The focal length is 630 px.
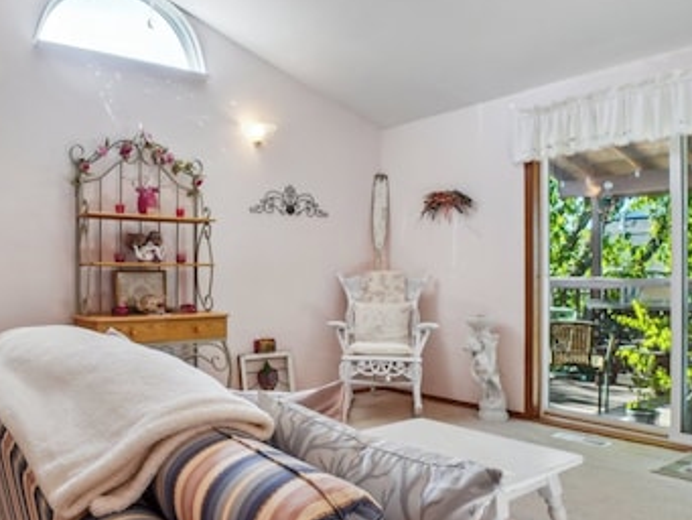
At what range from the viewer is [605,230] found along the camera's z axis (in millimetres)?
4242

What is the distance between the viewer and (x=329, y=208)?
5.08 meters

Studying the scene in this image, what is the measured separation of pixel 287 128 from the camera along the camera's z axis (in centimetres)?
483

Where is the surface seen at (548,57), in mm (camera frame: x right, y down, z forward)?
(1217, -1230, 4084)

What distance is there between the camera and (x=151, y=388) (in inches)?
38.8

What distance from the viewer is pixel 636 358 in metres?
4.10

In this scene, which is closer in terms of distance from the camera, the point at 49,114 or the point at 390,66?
the point at 49,114

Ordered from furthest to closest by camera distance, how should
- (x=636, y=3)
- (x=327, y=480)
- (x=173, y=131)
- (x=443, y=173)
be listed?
(x=443, y=173) > (x=173, y=131) > (x=636, y=3) > (x=327, y=480)

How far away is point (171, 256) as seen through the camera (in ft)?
13.7

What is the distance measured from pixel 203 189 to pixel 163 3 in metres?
1.29

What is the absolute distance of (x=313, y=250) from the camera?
16.2 ft

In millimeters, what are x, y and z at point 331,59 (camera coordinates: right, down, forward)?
(-122, -1411, 4536)

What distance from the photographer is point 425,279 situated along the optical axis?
4.82 m

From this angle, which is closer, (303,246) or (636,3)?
(636,3)

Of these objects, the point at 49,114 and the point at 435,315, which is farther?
the point at 435,315

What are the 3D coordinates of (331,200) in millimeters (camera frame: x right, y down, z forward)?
(-135, -476, 5090)

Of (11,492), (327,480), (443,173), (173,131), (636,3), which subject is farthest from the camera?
(443,173)

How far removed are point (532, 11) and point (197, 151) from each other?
2236mm

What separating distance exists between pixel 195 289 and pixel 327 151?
160cm

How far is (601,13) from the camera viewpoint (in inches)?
141

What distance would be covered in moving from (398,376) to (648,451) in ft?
5.26

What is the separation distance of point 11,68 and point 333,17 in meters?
1.99

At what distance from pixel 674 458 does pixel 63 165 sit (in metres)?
3.88
